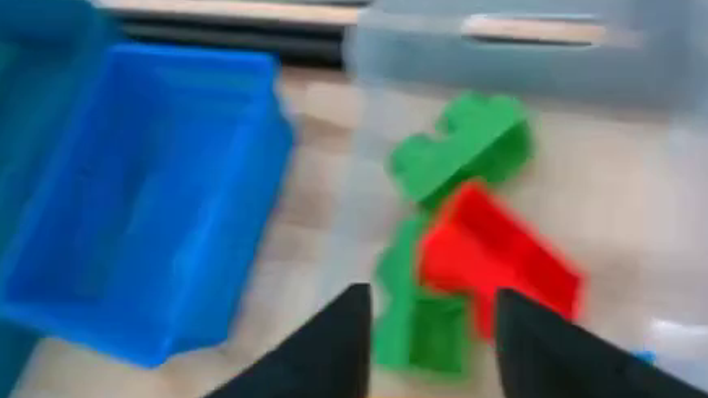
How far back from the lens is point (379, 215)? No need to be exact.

0.27m

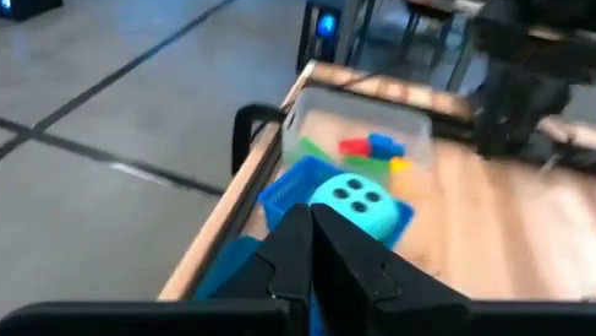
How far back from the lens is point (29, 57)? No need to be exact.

2.40m

